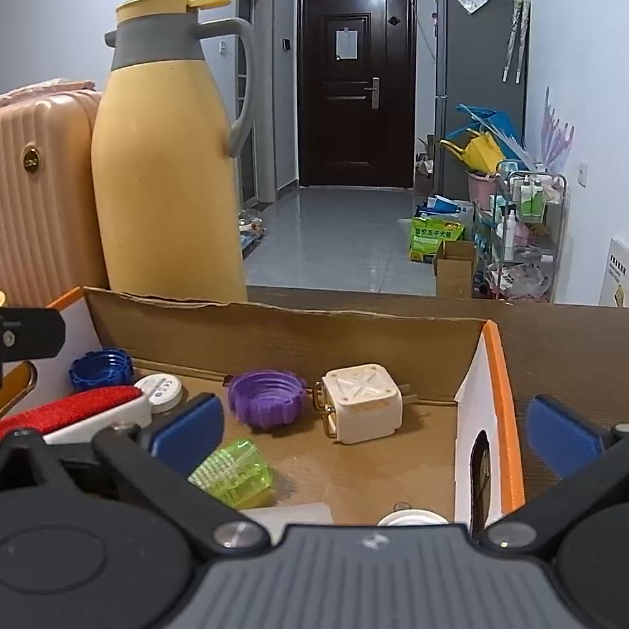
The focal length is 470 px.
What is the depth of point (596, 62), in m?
1.38
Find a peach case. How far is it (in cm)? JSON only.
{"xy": [10, 193], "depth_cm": 35.7}
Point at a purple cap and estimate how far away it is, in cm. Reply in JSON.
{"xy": [267, 396], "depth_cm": 29.8}
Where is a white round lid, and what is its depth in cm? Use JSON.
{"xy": [160, 390], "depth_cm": 31.2}
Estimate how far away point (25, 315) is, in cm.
13.0
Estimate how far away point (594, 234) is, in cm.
148.1
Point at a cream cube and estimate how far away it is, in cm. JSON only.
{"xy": [364, 403], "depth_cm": 27.6}
